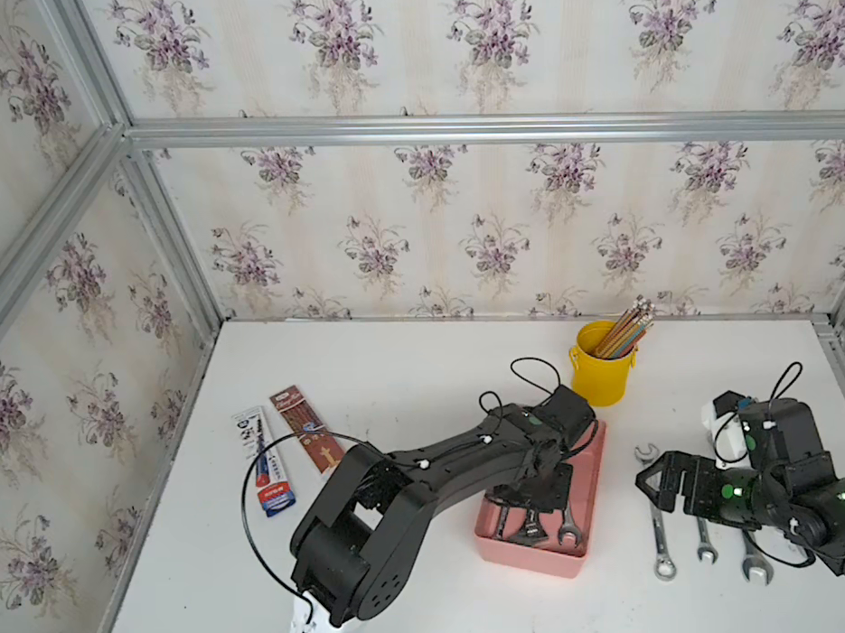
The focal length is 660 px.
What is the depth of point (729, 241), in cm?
116.2
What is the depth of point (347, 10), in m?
0.864
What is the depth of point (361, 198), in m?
1.086
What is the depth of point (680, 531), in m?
0.957
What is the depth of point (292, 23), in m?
0.874
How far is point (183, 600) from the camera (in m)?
0.888
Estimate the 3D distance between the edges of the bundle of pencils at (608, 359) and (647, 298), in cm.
11.3
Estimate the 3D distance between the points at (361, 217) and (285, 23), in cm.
31.2
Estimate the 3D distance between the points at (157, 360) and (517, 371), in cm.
60.6
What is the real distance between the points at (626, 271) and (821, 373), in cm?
39.0
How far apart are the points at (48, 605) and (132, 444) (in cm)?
26.3
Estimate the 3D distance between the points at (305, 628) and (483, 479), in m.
0.209
